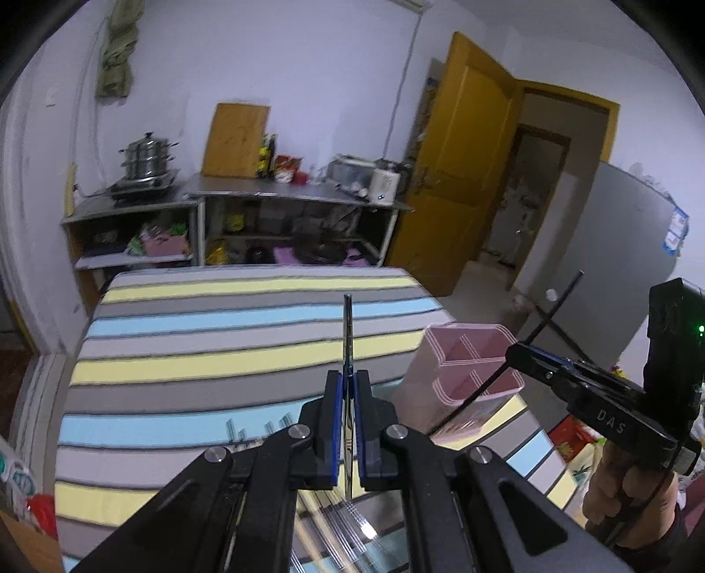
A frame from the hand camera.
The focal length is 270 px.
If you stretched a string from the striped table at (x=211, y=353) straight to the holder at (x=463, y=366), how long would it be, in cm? 36.2
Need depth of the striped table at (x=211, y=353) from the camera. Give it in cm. 37.8
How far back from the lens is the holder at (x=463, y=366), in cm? 30.7
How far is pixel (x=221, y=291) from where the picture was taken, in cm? 50.8
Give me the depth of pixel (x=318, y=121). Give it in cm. 135.5
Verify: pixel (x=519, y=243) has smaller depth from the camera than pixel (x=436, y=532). no
